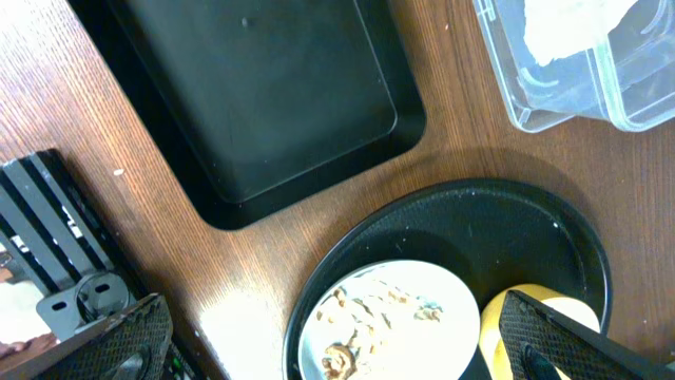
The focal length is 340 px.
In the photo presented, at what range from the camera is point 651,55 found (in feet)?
1.020

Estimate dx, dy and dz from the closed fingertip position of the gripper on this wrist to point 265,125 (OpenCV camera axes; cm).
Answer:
(-5.9, -8.8, 18.8)

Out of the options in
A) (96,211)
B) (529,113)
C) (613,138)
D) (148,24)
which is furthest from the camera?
(613,138)

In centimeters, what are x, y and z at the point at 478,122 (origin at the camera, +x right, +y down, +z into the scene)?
(12.9, -6.3, 31.5)

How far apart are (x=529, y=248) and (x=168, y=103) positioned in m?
0.371

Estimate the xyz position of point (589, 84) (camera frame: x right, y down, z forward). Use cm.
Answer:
(16.9, -7.2, 22.9)

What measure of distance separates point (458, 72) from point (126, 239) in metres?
0.320

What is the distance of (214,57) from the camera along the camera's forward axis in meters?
0.263

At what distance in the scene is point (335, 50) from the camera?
0.277 metres

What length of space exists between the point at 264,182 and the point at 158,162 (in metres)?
0.086

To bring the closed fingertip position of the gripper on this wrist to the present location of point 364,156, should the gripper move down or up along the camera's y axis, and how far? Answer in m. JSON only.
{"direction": "up", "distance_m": 0.063}

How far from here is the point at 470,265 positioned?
1.156ft

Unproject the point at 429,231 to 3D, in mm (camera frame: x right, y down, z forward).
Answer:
(89, 40, 333)

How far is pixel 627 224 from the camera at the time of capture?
37.7 cm

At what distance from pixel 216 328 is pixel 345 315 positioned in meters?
0.124

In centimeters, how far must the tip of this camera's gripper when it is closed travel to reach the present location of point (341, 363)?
28.6

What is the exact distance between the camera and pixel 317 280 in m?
0.317

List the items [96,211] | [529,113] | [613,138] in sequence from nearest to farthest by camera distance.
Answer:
1. [96,211]
2. [529,113]
3. [613,138]

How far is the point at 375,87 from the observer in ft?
0.953

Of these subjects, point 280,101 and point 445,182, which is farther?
point 445,182

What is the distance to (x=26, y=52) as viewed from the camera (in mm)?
242

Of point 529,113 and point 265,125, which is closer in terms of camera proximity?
point 265,125

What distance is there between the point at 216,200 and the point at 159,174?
5.0cm

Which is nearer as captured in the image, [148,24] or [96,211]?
[148,24]

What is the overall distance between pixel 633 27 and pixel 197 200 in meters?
0.402

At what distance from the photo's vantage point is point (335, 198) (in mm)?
311

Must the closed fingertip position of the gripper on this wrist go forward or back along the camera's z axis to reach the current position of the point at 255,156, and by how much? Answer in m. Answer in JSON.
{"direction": "forward", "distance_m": 0.194}
